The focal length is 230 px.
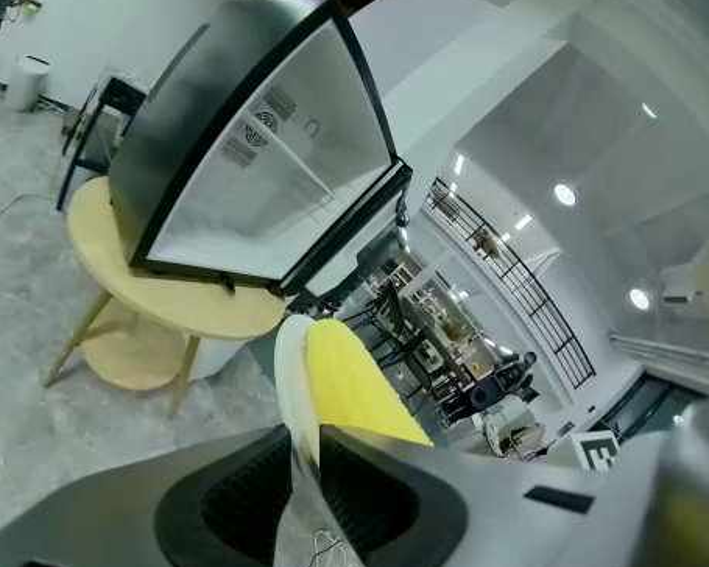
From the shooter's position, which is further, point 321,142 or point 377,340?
point 377,340

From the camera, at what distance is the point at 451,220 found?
6.294 m

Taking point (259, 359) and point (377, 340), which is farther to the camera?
point (377, 340)

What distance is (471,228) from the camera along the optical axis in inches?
241.92

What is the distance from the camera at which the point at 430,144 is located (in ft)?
2.555

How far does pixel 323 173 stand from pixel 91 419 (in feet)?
3.675

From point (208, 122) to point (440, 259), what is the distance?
6440 mm

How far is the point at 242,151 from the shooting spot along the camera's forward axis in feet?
1.590

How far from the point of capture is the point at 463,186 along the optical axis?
5941 mm

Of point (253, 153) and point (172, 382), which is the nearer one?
point (253, 153)

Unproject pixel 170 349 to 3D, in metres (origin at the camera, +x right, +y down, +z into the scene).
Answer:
(-0.645, 0.226, 0.647)

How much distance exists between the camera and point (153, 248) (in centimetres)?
27.2

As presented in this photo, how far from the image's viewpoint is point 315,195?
2.017 ft

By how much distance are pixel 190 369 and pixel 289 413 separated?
0.755 metres

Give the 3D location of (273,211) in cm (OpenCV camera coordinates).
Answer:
(-22.8, -21.7, 64.9)

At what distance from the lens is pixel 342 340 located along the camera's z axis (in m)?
0.153

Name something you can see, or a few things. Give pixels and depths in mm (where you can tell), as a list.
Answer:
- plate (290, 369)
- corn (356, 385): 133 mm

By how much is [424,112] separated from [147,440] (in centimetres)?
151.6
